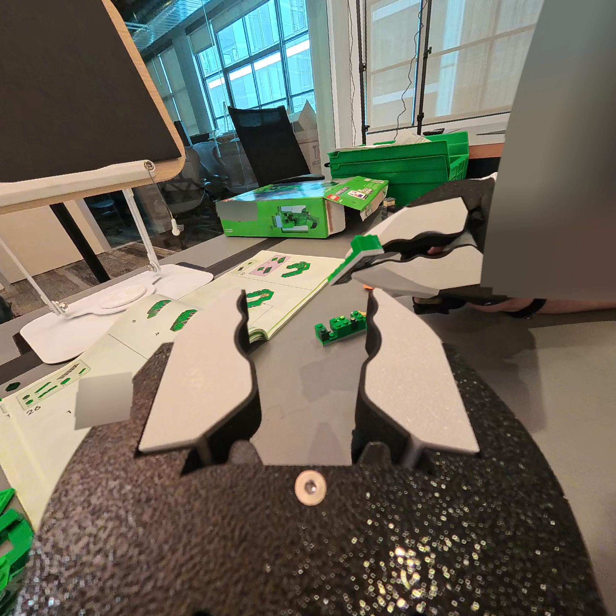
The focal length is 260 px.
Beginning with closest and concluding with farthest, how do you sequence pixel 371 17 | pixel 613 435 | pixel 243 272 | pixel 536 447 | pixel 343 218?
pixel 536 447, pixel 613 435, pixel 243 272, pixel 343 218, pixel 371 17

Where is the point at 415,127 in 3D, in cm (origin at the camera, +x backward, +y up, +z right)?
(-361.5, 252.9, 150.1)

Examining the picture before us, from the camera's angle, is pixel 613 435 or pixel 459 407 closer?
pixel 459 407

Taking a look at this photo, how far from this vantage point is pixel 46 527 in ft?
0.156

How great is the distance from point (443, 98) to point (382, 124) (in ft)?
2.737

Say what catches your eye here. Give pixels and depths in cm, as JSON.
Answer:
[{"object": "grey tabletop", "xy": [550, 383], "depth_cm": 18.6}, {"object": "booklet", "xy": [276, 290], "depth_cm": 35.5}, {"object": "box", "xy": [283, 216], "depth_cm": 51.6}]

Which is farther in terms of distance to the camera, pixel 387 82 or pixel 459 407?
pixel 387 82

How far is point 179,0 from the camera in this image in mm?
3798

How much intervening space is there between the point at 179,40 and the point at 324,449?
688.0 cm

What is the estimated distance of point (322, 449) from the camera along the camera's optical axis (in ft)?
0.553

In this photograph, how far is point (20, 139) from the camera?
0.265 metres

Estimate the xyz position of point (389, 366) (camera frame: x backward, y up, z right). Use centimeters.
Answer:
(-8.1, -1.9, 2.6)

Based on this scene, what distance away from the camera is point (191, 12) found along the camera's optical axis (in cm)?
400.7

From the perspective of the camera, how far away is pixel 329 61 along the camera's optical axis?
11.626 feet

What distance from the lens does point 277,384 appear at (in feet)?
0.718

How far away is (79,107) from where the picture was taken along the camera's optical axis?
0.300 meters

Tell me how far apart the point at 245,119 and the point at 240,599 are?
5.021 feet

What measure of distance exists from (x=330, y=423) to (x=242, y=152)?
423.6cm
